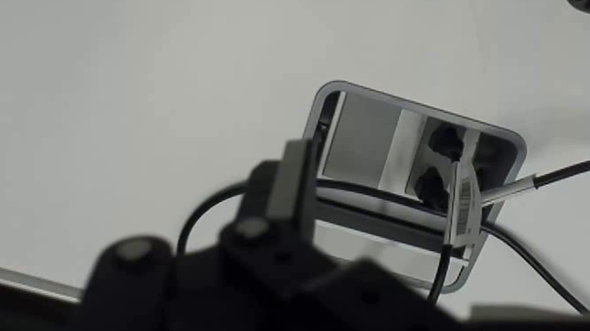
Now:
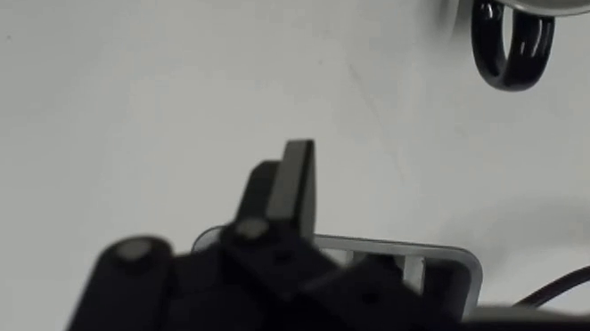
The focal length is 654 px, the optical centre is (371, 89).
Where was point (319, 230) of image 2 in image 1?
[413, 96]
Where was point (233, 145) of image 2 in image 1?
[365, 20]
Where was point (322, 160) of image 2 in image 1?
[428, 44]
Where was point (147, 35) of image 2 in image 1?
out of view
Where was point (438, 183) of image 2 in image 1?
[510, 78]
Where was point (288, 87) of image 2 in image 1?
out of view
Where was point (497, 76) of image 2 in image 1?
[580, 1]
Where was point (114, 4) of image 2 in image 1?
out of view
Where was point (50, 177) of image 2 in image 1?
[228, 18]
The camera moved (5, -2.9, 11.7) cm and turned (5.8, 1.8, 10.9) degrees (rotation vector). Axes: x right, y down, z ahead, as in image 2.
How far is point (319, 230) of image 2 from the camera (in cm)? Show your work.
Same point in image 1: (413, 96)
Lens distortion: small
Without the rotation = (413, 96) rotated by (-5.8, -1.8, -10.9) degrees = (400, 156)
Disparity in x = 400 - 319 = 81 px
Pixels from centre = 400 - 371 = 29 px
Depth = (focal length * move right - pixels from centre * move ahead) / disparity = (654 * 5 - 29 * 11.7) / 81 = (3270 - 339.3) / 81 = 2930.7 / 81 = 36.2 cm
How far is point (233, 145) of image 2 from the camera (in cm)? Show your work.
Same point in image 1: (365, 20)
Lens distortion: small
Without the rotation = (365, 20) rotated by (-5.8, -1.8, -10.9) degrees = (338, 90)
Disparity in x = 338 - 233 = 105 px
Pixels from centre = 338 - 371 = -33 px
Depth = (focal length * move right - pixels from centre * move ahead) / disparity = (654 * 5 - (-33) * 11.7) / 105 = (3270 - (-386.1)) / 105 = 3656.1 / 105 = 34.8 cm
